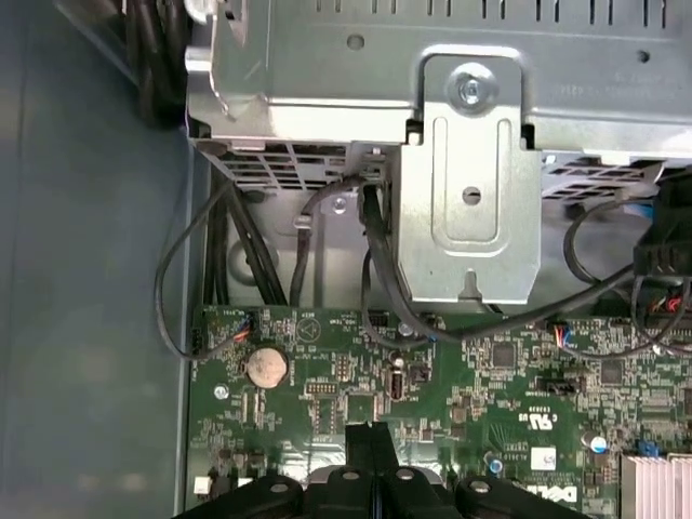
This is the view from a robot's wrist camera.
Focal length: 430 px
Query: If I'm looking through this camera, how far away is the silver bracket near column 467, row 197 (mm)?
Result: 145
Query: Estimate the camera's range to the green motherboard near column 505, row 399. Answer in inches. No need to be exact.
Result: 9
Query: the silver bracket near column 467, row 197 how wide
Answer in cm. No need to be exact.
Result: 5
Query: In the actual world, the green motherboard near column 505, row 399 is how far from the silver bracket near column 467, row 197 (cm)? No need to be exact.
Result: 13
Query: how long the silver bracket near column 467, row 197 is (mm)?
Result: 82
